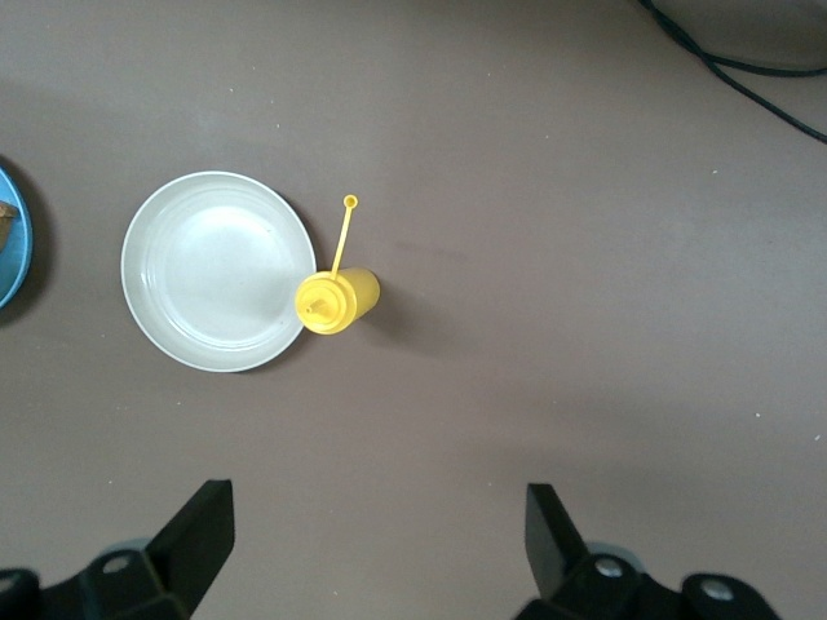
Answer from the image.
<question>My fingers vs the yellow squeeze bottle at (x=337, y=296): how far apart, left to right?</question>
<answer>left: 4.5 centimeters</answer>
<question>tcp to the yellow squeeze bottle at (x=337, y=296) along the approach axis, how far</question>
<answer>about 21.1 centimeters</answer>
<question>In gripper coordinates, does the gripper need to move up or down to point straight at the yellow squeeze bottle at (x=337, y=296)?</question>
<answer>up</answer>
